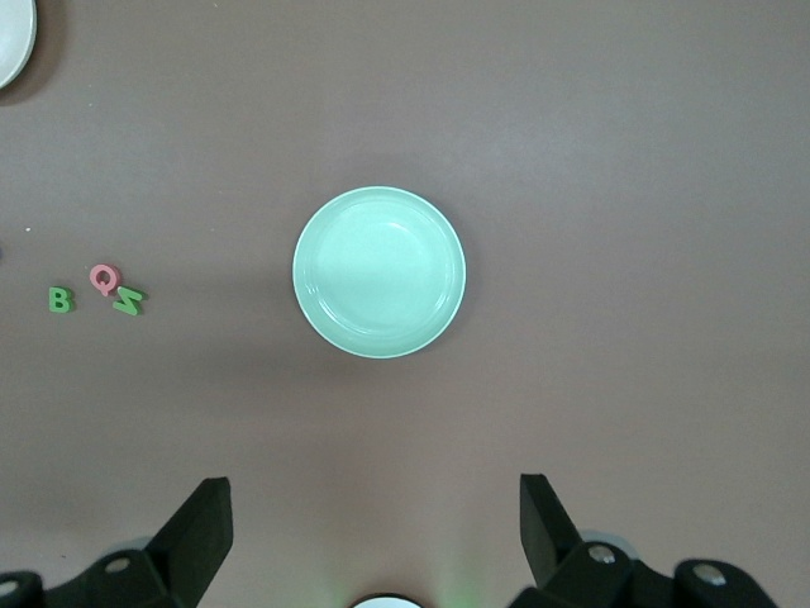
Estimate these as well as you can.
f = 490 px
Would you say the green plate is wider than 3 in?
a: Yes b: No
a

